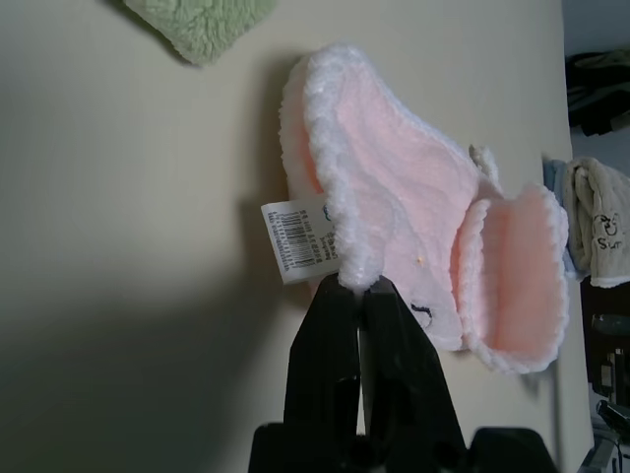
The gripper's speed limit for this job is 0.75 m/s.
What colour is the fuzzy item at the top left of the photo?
Light green.
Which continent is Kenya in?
Africa.
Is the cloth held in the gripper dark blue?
No, it's pale pink.
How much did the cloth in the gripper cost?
The photo can't tell me that.
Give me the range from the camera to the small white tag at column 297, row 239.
around 0.119 metres
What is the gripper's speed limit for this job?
The gripper's speed limit is 0.75 m/s.
